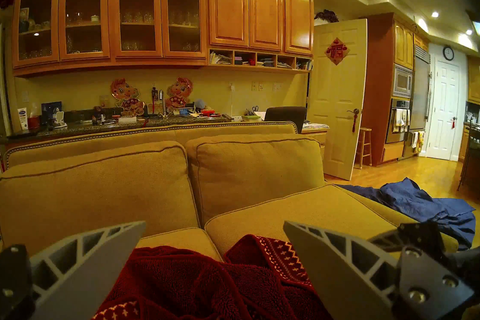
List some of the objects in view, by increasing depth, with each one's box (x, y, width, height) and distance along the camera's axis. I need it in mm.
1. black office chair: [264, 106, 42, 28]; 1701 mm
2. white door: [307, 19, 60, 161]; 2494 mm
3. wooden cabinet: [394, 21, 20, 48]; 2544 mm
4. microwave: [393, 64, 20, 34]; 2712 mm
5. wooden stool: [356, 127, 16, 42]; 2868 mm

